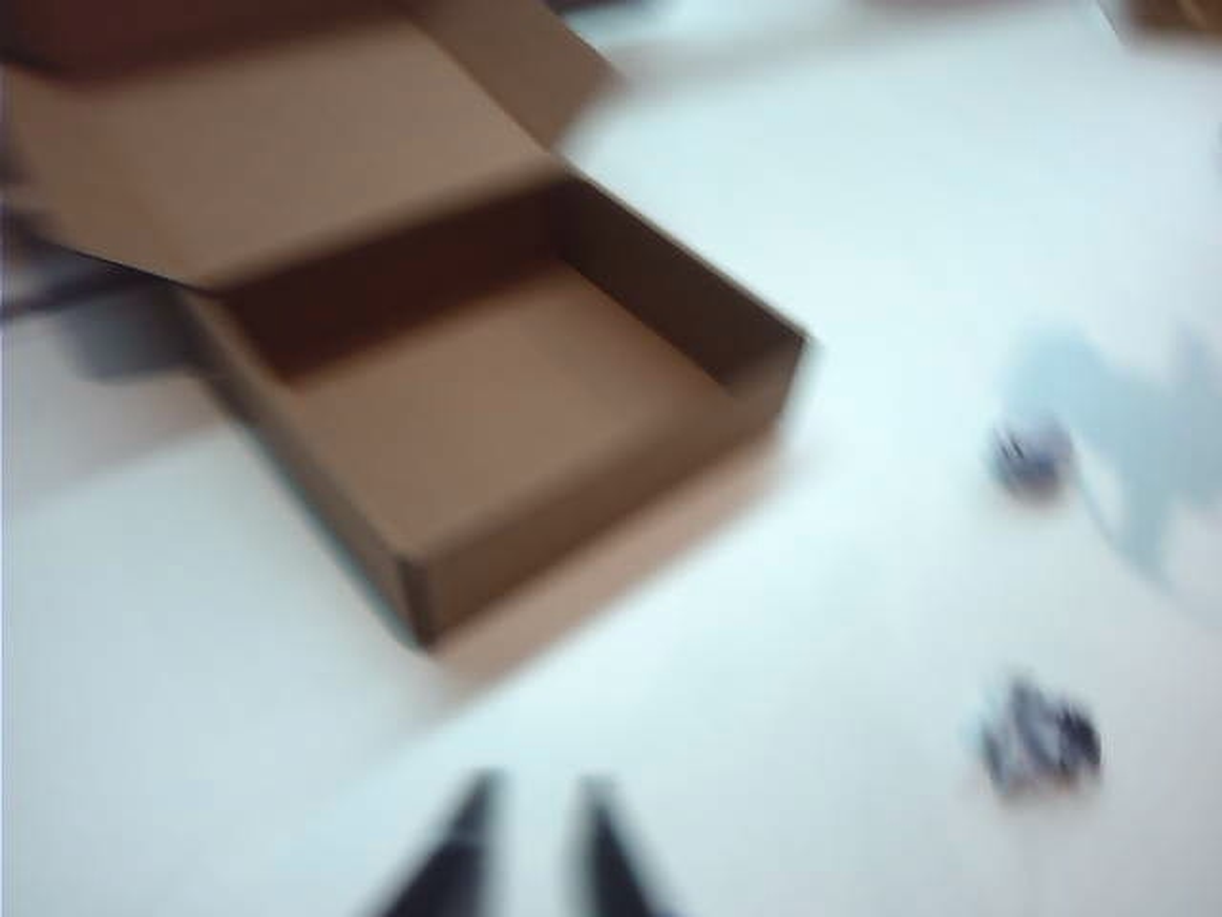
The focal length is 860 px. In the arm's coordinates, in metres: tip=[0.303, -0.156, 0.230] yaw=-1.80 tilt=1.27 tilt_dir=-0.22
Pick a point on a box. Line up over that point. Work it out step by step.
Box: at (482, 362)
Going straight down, the gripper lands: below the image
Gap right in the image ~ -0.070 m
Gap up in the image ~ 0.306 m
Image right, in the arm's axes = (cos(yaw), sin(yaw)) = (cos(-1.80), sin(-1.80)) = (-0.227, -0.974)
Image up, in the arm's axes = (-sin(yaw), cos(yaw)) = (0.974, -0.227)
Move = gap right * image right + gap up * image up = -0.070 * (-0.227, -0.974) + 0.306 * (0.974, -0.227) = (0.314, -0.001) m
New position = tip + move = (0.303, -0.156) + (0.314, -0.001) = (0.617, -0.157) m
Length of the move = sqrt(0.314**2 + (-0.001)**2) = 0.314 m
Lined up before the move (within 0.02 m)? 0.314 >= 0.02, so no
